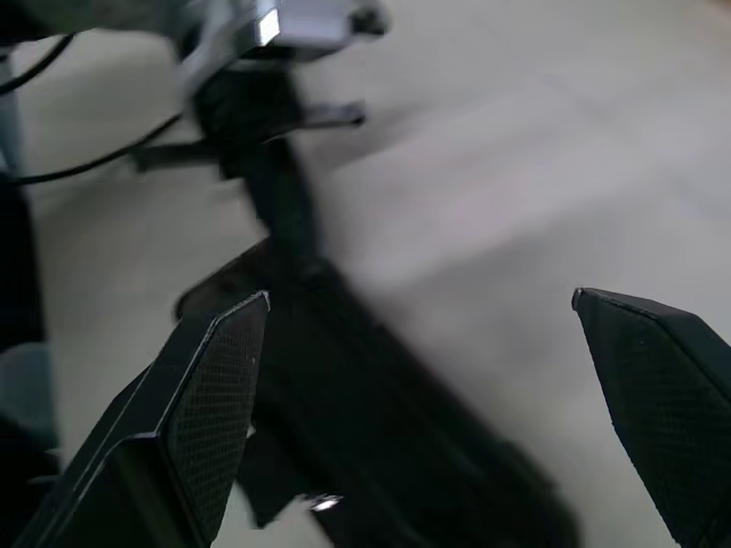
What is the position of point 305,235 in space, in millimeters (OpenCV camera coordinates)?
(-29, -20, 237)

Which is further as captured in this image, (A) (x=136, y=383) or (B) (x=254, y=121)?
(B) (x=254, y=121)

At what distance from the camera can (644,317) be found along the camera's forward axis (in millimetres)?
77

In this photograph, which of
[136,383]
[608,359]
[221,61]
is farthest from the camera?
[221,61]

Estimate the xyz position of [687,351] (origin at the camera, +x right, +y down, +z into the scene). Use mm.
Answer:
(49, 12, 68)

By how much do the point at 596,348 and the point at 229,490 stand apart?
0.078 meters

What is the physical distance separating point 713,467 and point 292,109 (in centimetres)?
22.1

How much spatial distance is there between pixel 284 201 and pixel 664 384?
0.193 metres

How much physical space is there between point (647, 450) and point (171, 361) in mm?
80

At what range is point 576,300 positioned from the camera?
0.342ft

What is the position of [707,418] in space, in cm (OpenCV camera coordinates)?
(4.9, 2.1, 6.3)

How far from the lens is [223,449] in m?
0.074

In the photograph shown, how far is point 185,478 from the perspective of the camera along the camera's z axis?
6.1 cm

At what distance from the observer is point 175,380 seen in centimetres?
6.4

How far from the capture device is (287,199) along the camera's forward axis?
23.5 centimetres

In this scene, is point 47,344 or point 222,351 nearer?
point 222,351

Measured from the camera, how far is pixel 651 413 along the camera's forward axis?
75 millimetres

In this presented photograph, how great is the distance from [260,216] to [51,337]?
15.7cm

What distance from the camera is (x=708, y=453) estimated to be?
6.3cm

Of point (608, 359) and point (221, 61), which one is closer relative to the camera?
point (608, 359)

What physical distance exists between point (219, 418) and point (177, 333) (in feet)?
0.050

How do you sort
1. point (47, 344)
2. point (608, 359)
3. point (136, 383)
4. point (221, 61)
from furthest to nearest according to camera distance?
point (47, 344) > point (221, 61) > point (608, 359) > point (136, 383)

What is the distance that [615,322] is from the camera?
8.7cm
